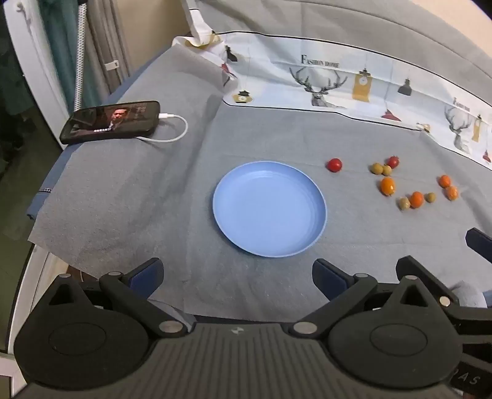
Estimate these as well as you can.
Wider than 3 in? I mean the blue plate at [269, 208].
yes
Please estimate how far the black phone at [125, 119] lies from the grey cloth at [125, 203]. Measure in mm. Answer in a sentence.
The black phone at [125, 119] and the grey cloth at [125, 203] sit about 129 mm from each other.
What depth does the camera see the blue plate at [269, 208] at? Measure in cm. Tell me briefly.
The depth of the blue plate at [269, 208] is 39.4 cm.
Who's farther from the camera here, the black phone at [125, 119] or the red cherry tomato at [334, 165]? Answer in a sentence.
Between the black phone at [125, 119] and the red cherry tomato at [334, 165], the one lying at greater depth is the red cherry tomato.
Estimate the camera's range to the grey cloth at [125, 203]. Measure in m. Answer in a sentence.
The estimated depth of the grey cloth at [125, 203] from the camera is 0.247 m.
